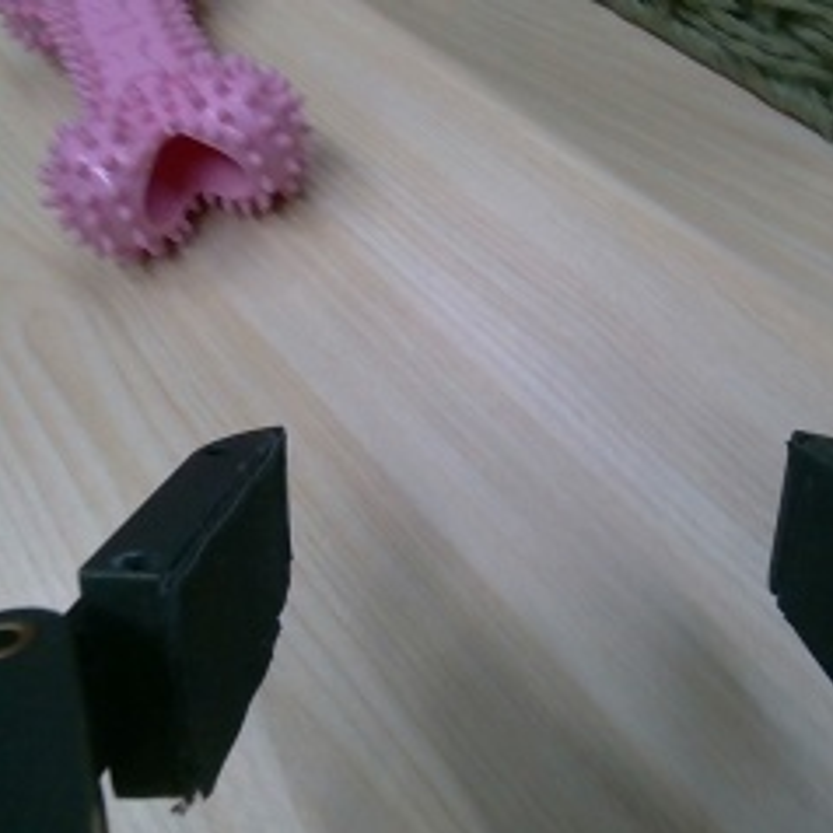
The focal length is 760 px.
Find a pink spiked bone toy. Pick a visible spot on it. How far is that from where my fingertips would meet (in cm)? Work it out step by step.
Where the fingertips would meet: at (517, 464), depth: about 11.2 cm
Pink spiked bone toy: at (183, 138), depth: about 16.4 cm
Forward = object depth - fingertip depth = 16.4 - 11.2 = 5.2 cm
Right of the fingertips: about -6.8 cm
Down from the fingertips: about -6.7 cm
Total distance = sqrt(forward^2 + right^2 + down^2) = sqrt(5.2^2 + (-6.8)^2 + (-6.7)^2) = 10.9 cm
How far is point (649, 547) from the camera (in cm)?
13.1
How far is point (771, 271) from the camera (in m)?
0.16
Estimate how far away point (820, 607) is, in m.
0.09
